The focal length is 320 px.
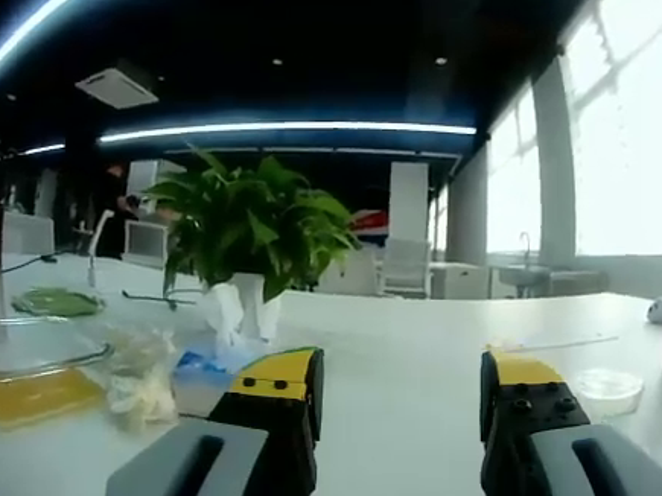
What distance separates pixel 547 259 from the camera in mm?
2229

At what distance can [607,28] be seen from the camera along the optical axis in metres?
1.102

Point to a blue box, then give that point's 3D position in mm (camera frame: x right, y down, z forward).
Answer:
(207, 359), at (-125, 111, 290)

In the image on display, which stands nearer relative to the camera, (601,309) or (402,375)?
(402,375)

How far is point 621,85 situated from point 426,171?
4235 millimetres

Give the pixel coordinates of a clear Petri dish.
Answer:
[606,390]

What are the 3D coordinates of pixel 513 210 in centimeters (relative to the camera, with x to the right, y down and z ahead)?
(201.4, -38.7, 314.5)

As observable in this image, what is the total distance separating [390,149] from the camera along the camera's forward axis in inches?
201.94

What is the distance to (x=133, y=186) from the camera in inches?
188.56

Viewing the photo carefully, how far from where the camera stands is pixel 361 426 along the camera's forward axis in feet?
0.944

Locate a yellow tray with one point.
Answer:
[35, 396]

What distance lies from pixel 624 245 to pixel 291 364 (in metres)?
1.999

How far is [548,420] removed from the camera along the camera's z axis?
0.190 feet

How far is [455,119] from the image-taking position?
3728 mm

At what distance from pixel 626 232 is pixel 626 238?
0.117ft

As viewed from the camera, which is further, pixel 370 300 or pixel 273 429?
pixel 370 300

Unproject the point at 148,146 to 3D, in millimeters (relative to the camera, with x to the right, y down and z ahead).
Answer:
(-3316, -1627, 4839)

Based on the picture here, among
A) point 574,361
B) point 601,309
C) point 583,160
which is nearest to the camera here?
point 574,361

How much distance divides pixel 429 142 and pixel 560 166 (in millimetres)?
2889

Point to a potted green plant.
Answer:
(253, 228)

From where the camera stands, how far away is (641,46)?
854mm

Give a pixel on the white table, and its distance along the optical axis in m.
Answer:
[397,365], 0.465 m
